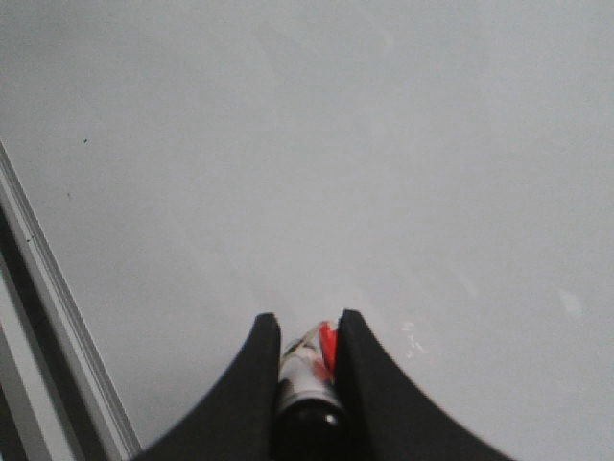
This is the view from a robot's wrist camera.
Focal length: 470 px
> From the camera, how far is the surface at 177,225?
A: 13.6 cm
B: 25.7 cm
B
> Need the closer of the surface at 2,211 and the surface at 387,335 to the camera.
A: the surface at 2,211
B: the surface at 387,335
B
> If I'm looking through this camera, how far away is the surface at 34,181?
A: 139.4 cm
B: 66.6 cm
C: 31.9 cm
C
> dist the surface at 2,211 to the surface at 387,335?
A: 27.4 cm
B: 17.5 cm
A
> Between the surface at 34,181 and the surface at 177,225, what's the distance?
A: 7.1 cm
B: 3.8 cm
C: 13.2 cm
C
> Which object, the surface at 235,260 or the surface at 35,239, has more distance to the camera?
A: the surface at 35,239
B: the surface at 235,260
A
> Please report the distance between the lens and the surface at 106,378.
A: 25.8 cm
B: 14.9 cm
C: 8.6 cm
A
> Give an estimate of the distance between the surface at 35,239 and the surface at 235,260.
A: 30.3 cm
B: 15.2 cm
B
